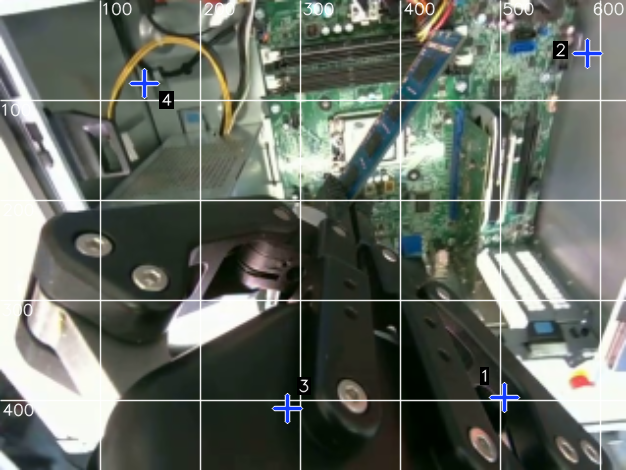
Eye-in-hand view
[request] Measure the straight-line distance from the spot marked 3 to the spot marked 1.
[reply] Roughly 5.8 centimetres
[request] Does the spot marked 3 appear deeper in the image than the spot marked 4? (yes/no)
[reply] No
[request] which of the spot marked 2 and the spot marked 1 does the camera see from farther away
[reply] The spot marked 2
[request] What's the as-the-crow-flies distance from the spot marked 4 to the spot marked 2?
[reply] Roughly 35.1 centimetres
